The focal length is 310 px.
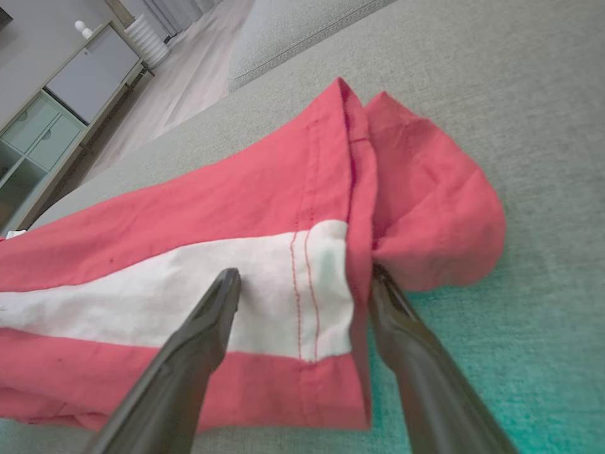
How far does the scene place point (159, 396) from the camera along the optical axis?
6.1 cm

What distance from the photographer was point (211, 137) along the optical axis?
0.907 ft

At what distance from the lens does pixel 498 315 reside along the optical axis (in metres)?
0.094

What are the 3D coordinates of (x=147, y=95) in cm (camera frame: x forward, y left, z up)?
(248.8, 121.9, 103.4)

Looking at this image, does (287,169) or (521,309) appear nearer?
(521,309)

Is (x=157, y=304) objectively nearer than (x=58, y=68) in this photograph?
Yes

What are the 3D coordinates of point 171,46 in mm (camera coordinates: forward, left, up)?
(3202, 1321, 1813)

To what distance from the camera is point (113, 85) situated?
237.1cm

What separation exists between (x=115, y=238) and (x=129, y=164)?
0.259 meters

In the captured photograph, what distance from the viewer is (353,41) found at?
10.09 inches

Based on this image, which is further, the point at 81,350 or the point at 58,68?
the point at 58,68

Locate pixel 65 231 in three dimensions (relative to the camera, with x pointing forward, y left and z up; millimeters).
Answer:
(174, 136, -2)

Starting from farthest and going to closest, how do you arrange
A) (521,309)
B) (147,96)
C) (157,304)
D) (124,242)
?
1. (147,96)
2. (124,242)
3. (157,304)
4. (521,309)

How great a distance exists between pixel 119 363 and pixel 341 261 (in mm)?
97

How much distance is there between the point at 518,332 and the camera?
89 millimetres

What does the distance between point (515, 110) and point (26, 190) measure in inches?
96.75

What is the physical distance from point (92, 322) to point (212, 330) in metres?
0.085

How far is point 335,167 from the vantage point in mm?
117

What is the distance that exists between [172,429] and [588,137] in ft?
0.513

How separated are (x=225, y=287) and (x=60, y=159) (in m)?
2.402

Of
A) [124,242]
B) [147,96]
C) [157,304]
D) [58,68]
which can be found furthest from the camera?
[147,96]

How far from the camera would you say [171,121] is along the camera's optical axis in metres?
1.753

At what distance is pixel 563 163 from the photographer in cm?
10.9
